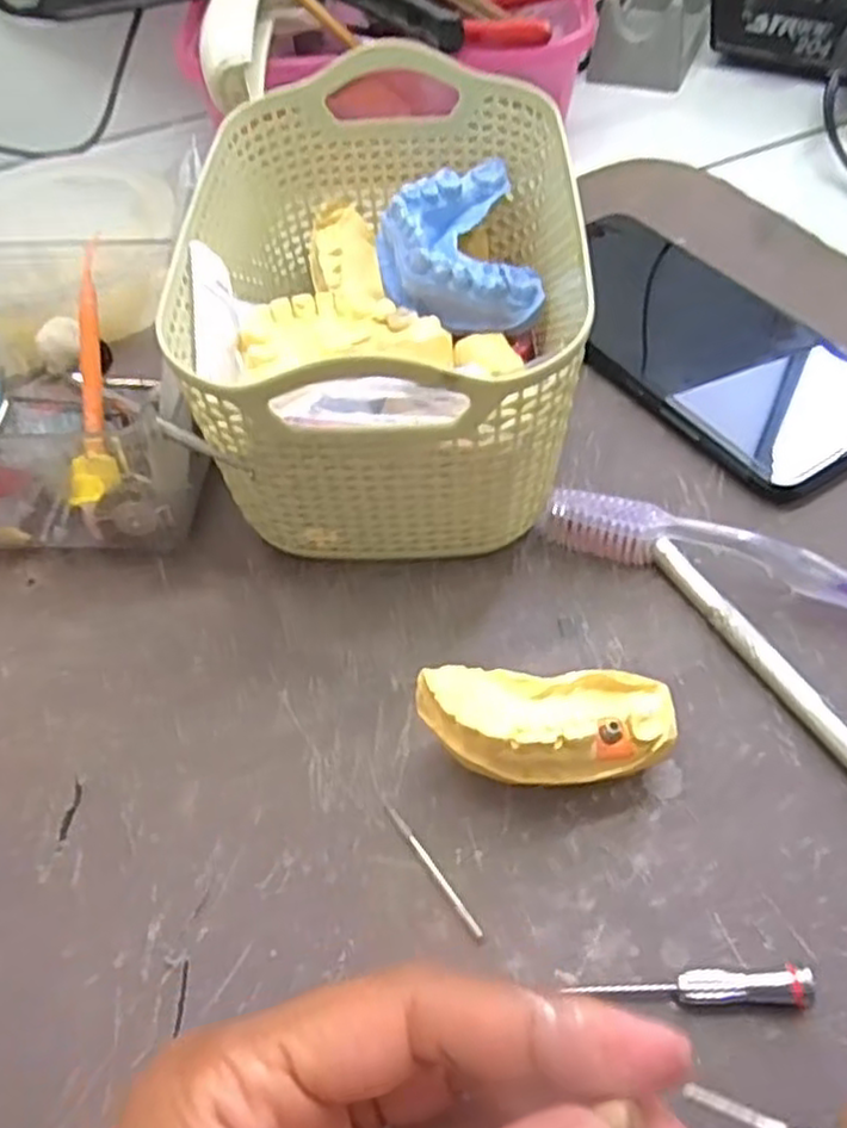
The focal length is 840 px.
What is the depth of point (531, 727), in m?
0.21
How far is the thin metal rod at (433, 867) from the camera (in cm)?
21.5
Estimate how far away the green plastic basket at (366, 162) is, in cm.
28.6
